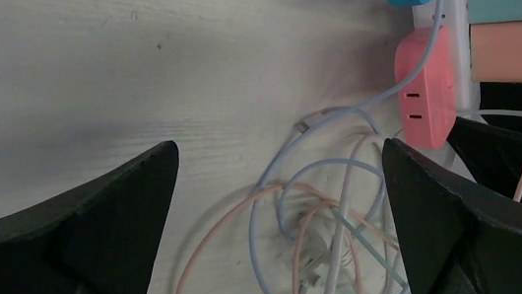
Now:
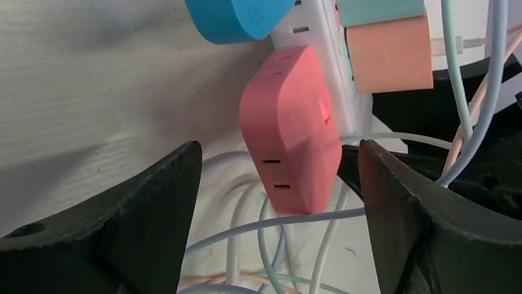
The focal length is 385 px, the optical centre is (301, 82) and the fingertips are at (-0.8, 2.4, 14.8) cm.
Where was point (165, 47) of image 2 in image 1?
[338, 17]
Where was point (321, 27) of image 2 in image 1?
[454, 15]
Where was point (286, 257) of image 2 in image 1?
[382, 209]
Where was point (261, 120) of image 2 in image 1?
[410, 65]
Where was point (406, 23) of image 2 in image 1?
out of view
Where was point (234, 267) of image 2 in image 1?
[347, 198]
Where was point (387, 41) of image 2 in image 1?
[504, 38]
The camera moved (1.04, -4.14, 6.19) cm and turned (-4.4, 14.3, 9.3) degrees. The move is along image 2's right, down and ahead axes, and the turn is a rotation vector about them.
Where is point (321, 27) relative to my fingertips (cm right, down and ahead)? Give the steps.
Match in image 1: (454, 15)
Lens distortion: small
Without the rotation = (454, 15) rotated by (4.4, -14.3, -9.3) degrees = (339, -26)
Disparity in y = -26 − 27 = -53 px
Pixels from centre = -26 − 82 = -108 px
Depth = (focal length × move down − pixels from centre × move ahead) ÷ disparity = (385 × (-4.14) − (-108) × 6.19) ÷ (-53) = (-1593.9 − (-668.52)) ÷ (-53) = -925.38 ÷ (-53) = 17.5 cm
Right of the camera = (x − centre x) × depth ÷ focal length = (321 − 301) × 17.5 ÷ 385 = 0.9 cm
Down from the camera = (y − centre y) × depth ÷ focal length = (27 − 82) × 17.5 ÷ 385 = -2.5 cm
Offset = (right, down, depth) − fingertips = (0.9, -2.5, 17.5) − (-0.8, 2.4, 14.8) = (1.7, -4.9, 2.7) cm
Would closing now pinch that exact spot? no
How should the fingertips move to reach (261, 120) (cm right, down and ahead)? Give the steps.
Match in image 1: (410, 65)
Lens distortion: small
Without the rotation = (410, 65) rotated by (4.4, -14.3, -9.3) degrees = (306, 27)
Disparity in y = 27 − 120 = -93 px
Pixels from centre = 27 − 82 = -55 px
Depth = (focal length × move down − pixels from centre × move ahead) ÷ disparity = (385 × (-4.14) − (-55) × 6.19) ÷ (-93) = (-1593.9 − (-340.45)) ÷ (-93) = -1253.45 ÷ (-93) = 13.5 cm
Right of the camera = (x − centre x) × depth ÷ focal length = (261 − 301) × 13.5 ÷ 385 = -1.4 cm
Down from the camera = (y − centre y) × depth ÷ focal length = (120 − 82) × 13.5 ÷ 385 = 1.3 cm
Offset = (right, down, depth) − fingertips = (-1.4, 1.3, 13.5) − (-0.8, 2.4, 14.8) = (-0.6, -1.1, -1.3) cm
Would closing now pinch that exact spot? maybe
